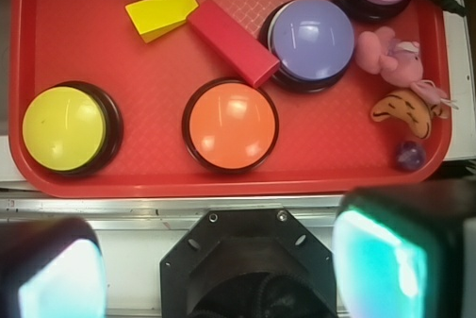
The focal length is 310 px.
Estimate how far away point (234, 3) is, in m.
0.301
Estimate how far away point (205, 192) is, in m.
0.286
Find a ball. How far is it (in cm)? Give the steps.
Pixel: (410, 154)
Endpoints: (411, 141), (411, 171)
Size in the image = 171 - 141 = 30 px
Actual size ≈ 2.8 cm
Distance from the camera = focal length · actual size / size in the image = 310 · 2.8 / 30 = 28.9 cm
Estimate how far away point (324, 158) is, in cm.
29.8
